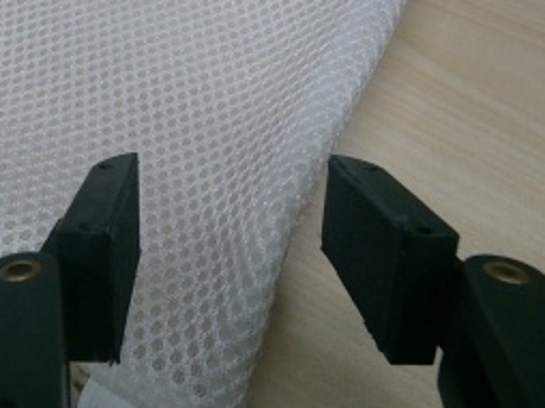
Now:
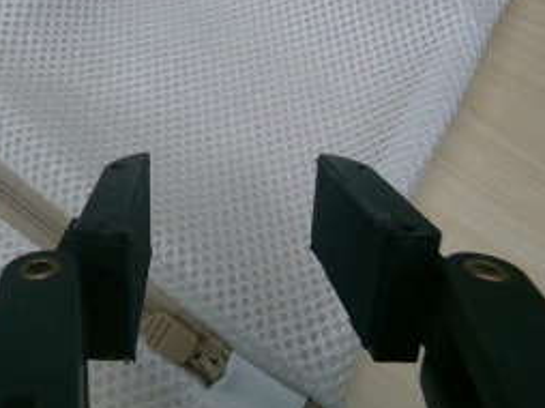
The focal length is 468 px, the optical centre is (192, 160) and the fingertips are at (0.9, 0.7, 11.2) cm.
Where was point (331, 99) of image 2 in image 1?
[236, 45]
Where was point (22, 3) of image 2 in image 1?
out of view
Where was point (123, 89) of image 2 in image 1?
out of view
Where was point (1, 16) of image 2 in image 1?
out of view
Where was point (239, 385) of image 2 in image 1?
out of view
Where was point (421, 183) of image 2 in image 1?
[345, 138]
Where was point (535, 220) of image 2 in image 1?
[492, 173]
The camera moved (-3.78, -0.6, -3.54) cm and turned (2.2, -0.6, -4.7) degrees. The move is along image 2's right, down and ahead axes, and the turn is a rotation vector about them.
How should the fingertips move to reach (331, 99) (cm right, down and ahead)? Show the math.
Match in image 1: (236, 45)
Lens distortion: small
Corrected for the turn = (236, 45) rotated by (-2.2, 0.6, 4.7) degrees = (249, 68)
Shift in x = 249 − 331 = -82 px
Pixels from centre = 249 − 192 = 57 px
Depth = (focal length × move right − pixels from centre × move ahead) / shift = (468 × (-3.78) − 57 × (-3.54)) / (-82) = (-1769.04 − (-201.78)) / (-82) = -1567.26 / (-82) = 19.1 cm
Right of the camera = (x − centre x) × depth / focal length = (331 − 192) × 19.1 / 468 = 5.7 cm
Down from the camera = (y − centre y) × depth / focal length = (99 − 160) × 19.1 / 468 = -2.5 cm
From the fingertips = (right, down, depth) − fingertips = (5.7, -2.5, 19.1) − (0.9, 0.7, 11.2) = (4.8, -3.2, 7.9) cm
Is that point where the fingertips would close? no
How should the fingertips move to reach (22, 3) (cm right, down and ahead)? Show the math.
Match in image 1: out of view, so can't triangulate
Depth by eye ≈ 19.5 cm
Right of the camera = (x − centre x) × depth / focal length = (22 − 192) × 19.5 / 468 = -7.1 cm
Down from the camera = (y − centre y) × depth / focal length = (3 − 160) × 19.5 / 468 = -6.5 cm
From the fingertips = (right, down, depth) − fingertips = (-7.1, -6.5, 19.5) − (0.9, 0.7, 11.2) = (-8.0, -7.2, 8.3) cm
Is that point where the fingertips would close? no
